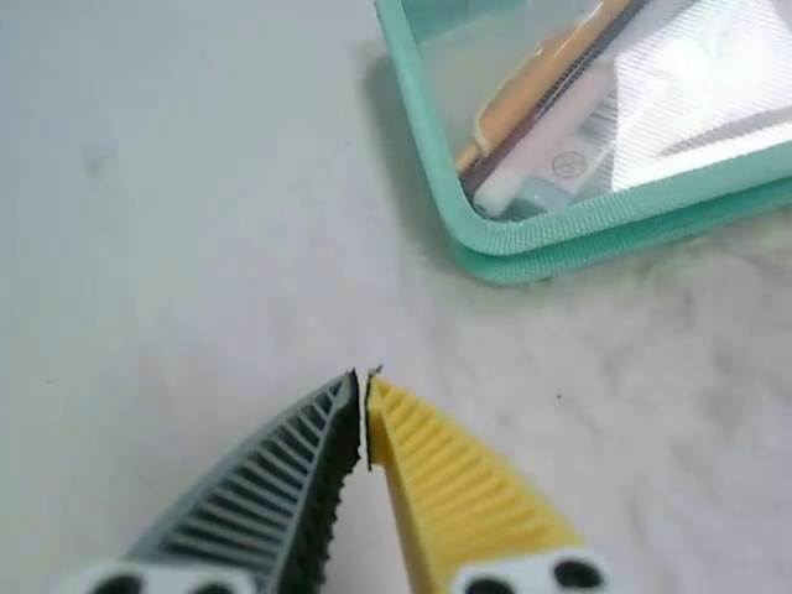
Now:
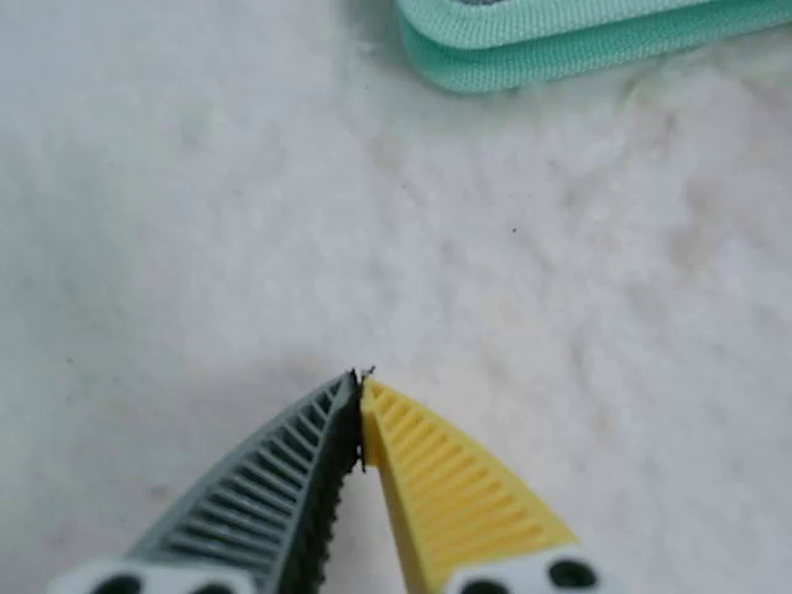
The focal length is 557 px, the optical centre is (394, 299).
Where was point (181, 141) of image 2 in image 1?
[276, 336]
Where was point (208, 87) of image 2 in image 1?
[298, 292]
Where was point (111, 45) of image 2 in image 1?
[226, 265]
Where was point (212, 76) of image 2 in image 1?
[301, 283]
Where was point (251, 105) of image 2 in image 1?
[332, 304]
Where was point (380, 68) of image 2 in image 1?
[434, 268]
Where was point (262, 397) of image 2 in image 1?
[342, 562]
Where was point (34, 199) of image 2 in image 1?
[160, 390]
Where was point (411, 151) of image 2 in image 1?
[463, 332]
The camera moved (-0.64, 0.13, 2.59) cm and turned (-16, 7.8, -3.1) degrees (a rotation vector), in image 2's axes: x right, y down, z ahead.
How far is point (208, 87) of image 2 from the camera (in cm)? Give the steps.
In image 1: (298, 292)
Lens distortion: small
Corrected for the turn = (298, 292) rotated by (16, -7.8, 3.1) degrees = (216, 120)
Disparity in y = 120 − 87 = 33 px
Pixels from centre = 120 − 299 = -179 px
Depth = (focal length × move down − pixels from centre × move ahead) / disparity = (557 × 0.13 − (-179) × 2.59) / 33 = (72.41 − (-463.61)) / 33 = 536.02 / 33 = 16.2 cm
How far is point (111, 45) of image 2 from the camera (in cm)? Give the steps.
In image 1: (226, 265)
Lens distortion: small
Corrected for the turn = (226, 265) rotated by (16, -7.8, 3.1) degrees = (132, 82)
Disparity in y = 82 − 45 = 37 px
Pixels from centre = 82 − 299 = -217 px
Depth = (focal length × move down − pixels from centre × move ahead) / disparity = (557 × 0.13 − (-217) × 2.59) / 37 = (72.41 − (-562.03)) / 37 = 634.44 / 37 = 17.1 cm
